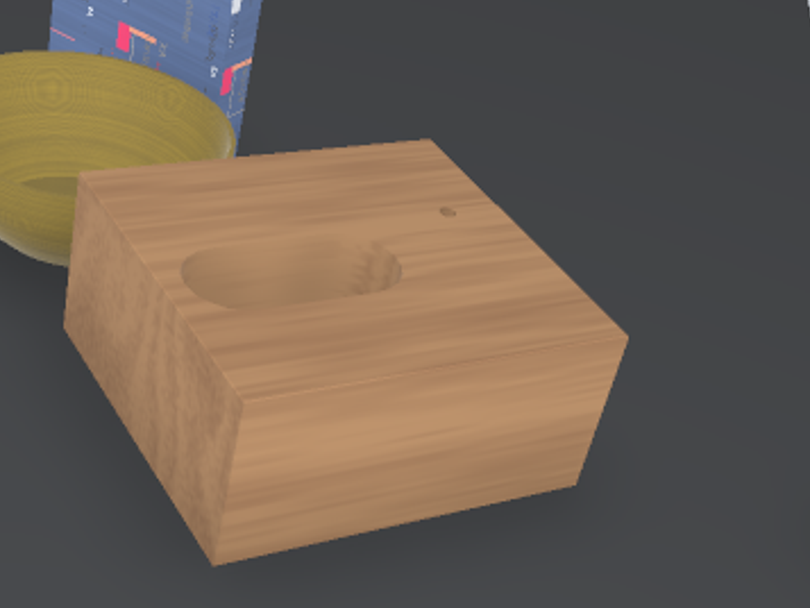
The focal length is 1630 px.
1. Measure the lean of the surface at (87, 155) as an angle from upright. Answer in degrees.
43
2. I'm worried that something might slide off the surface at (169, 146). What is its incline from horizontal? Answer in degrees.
59
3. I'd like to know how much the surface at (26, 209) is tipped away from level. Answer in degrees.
77
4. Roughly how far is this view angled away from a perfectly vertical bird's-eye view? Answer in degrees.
58
